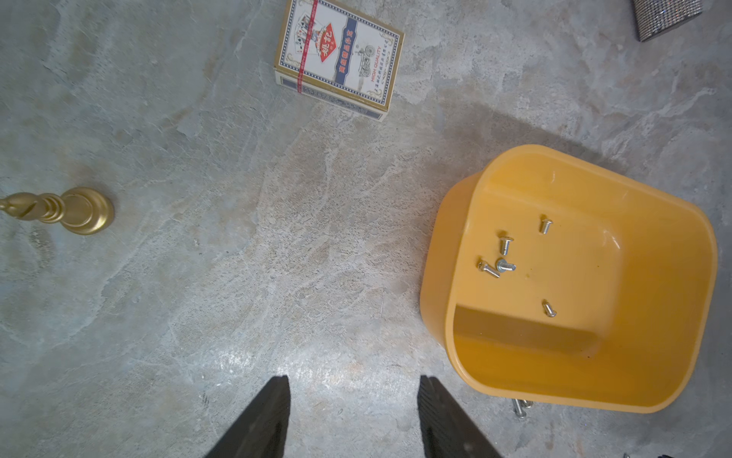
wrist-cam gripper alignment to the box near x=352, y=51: left by 0.00 metres, up by 0.12 metres
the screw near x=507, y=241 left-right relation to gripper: right
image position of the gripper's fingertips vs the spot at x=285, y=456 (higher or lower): higher
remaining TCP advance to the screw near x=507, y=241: 0.15 metres
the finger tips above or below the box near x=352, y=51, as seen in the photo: below
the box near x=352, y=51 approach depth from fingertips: 0.16 metres
